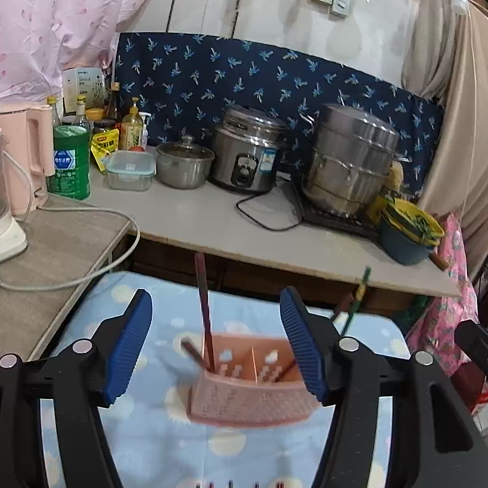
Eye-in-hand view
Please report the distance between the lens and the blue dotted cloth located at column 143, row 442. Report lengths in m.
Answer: Its depth is about 0.255 m.
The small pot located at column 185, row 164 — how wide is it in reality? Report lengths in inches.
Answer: Maybe 6.8 in.
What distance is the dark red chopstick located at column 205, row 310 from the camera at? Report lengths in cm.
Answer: 26.1 cm.
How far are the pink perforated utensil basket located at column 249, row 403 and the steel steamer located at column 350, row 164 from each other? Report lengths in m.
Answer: That's roughly 0.663 m.
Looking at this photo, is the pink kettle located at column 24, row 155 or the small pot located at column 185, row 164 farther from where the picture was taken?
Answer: That would be the small pot.
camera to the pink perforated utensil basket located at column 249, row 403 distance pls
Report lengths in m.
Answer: Approximately 0.257 m.
